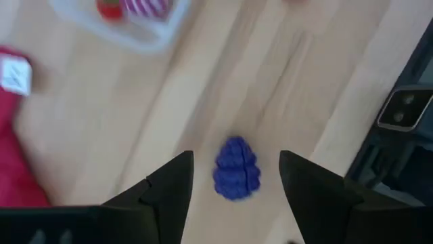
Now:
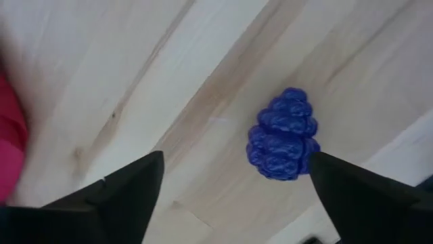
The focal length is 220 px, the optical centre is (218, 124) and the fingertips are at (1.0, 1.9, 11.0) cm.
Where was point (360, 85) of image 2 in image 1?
[277, 122]
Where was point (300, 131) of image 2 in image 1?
[241, 164]
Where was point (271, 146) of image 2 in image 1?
[226, 178]
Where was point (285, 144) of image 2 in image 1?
[235, 175]
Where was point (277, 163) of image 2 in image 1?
[233, 188]
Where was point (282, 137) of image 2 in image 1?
[232, 171]
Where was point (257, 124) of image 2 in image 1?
[217, 166]
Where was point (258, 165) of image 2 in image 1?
[222, 193]
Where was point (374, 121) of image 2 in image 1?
[295, 143]
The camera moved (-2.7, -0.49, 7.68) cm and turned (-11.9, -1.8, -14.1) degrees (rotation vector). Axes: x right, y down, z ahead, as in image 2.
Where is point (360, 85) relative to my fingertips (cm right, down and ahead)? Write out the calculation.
Same point in image 1: (277, 122)
Lens distortion: small
Corrected for the turn = (277, 122) rotated by (11.9, 1.8, 14.1) degrees = (290, 92)
Shift in x = 290 - 360 = -70 px
Pixels from centre = 290 - 218 = 72 px
Depth = (focal length * move right - pixels from centre * move ahead) / shift = (220 * (-2.7) - 72 * 7.68) / (-70) = (-594 - 552.96) / (-70) = -1146.96 / (-70) = 16.4 cm
Right of the camera ≈ 10.8 cm
Down from the camera ≈ -2.9 cm
From the fingertips = (right, down, depth) - fingertips = (10.8, -2.9, 16.4) - (1.0, 1.9, 11.0) = (9.8, -4.8, 5.4) cm
Would closing now pinch that exact spot? no
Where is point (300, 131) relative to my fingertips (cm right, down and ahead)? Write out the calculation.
Same point in image 1: (241, 164)
Lens distortion: small
Corrected for the turn = (241, 164) rotated by (11.9, 1.8, 14.1) degrees = (243, 124)
Shift in x = 243 - 300 = -57 px
Pixels from centre = 243 - 218 = 25 px
Depth = (focal length * move right - pixels from centre * move ahead) / shift = (220 * (-2.7) - 25 * 7.68) / (-57) = (-594 - 192) / (-57) = -786 / (-57) = 13.8 cm
Right of the camera = (x - centre x) * depth / focal length = (300 - 218) * 13.8 / 220 = 5.1 cm
Down from the camera = (y - centre y) * depth / focal length = (131 - 124) * 13.8 / 220 = 0.4 cm
From the fingertips = (right, down, depth) - fingertips = (5.1, 0.4, 13.8) - (1.0, 1.9, 11.0) = (4.1, -1.5, 2.8) cm
Would closing now pinch that exact spot? no
